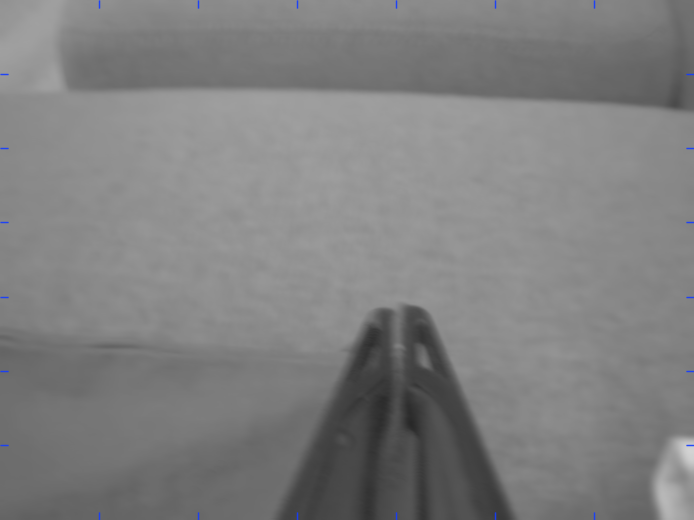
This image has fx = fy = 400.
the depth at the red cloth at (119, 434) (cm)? Approximately 11.0 centimetres.
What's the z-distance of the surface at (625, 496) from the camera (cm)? Around 8.9 centimetres.
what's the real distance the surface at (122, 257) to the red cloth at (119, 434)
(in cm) 6.4 centimetres or so.
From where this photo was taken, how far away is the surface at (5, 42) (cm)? It's 106.4 centimetres away.
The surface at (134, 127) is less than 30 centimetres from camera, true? yes
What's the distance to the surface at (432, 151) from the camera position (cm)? I'd estimate 17.5 centimetres.
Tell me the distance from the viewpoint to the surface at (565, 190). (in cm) 15.3 centimetres from the camera.
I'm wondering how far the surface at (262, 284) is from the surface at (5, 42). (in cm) I'd say 135.2 centimetres.
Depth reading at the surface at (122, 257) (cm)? About 14.9 centimetres from the camera.
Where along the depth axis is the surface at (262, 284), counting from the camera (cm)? The camera is 13.6 centimetres from the surface at (262, 284).
